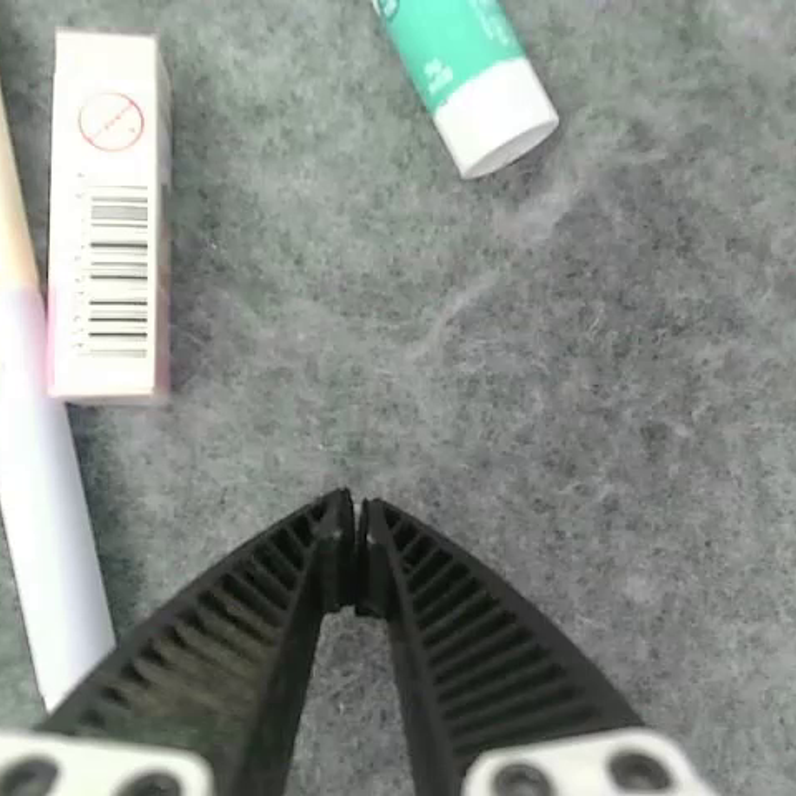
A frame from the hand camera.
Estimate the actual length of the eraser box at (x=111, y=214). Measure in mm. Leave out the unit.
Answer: 68
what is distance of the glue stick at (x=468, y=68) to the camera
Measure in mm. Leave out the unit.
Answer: 146
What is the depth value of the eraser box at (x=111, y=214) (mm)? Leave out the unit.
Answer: 138
